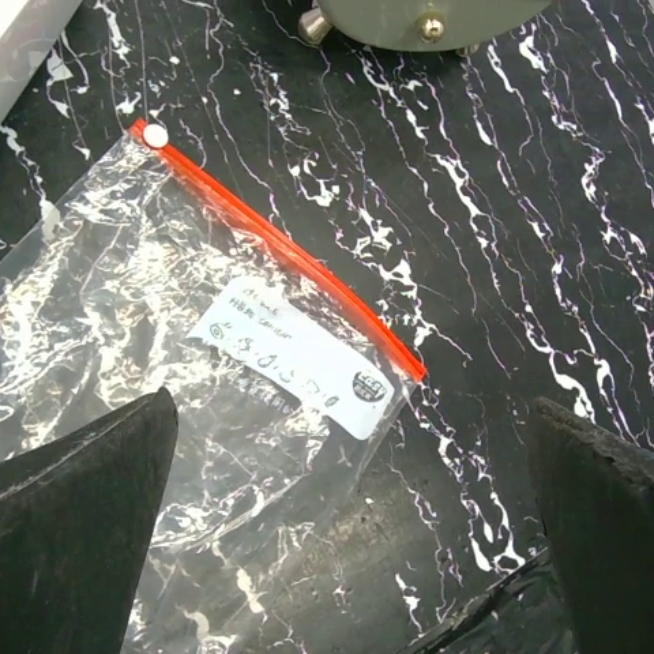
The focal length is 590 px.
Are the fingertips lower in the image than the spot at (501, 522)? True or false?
False
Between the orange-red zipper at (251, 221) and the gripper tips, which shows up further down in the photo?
The gripper tips
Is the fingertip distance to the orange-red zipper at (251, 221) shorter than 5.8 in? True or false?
False
